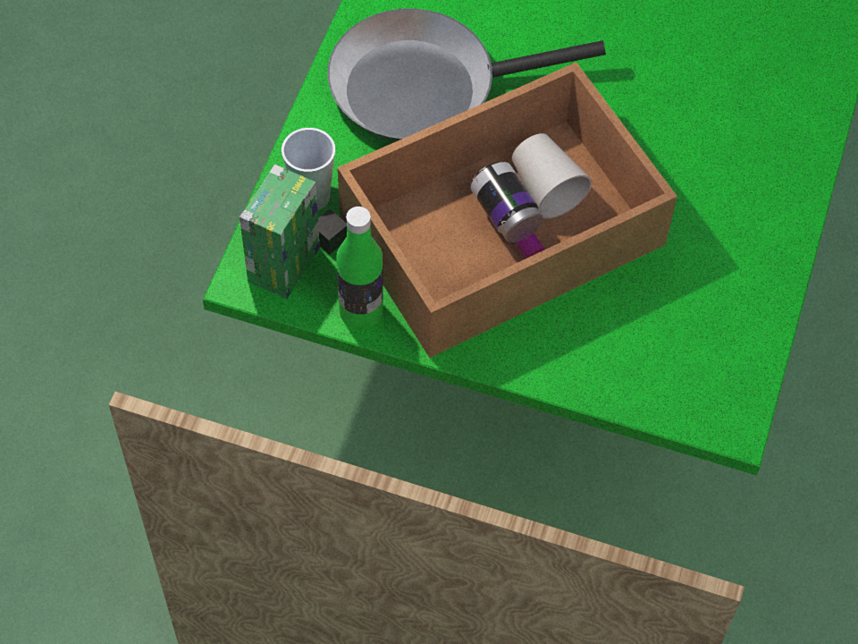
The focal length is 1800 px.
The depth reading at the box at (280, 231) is 2.34 m.
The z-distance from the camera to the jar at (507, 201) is 2.45 m.
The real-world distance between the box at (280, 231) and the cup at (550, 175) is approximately 0.40 m.
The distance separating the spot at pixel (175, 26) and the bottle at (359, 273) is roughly 1.52 m.
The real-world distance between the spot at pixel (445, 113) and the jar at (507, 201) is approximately 0.25 m.
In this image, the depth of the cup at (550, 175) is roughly 2.49 m.
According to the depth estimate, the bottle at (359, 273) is 2.33 m from the camera.
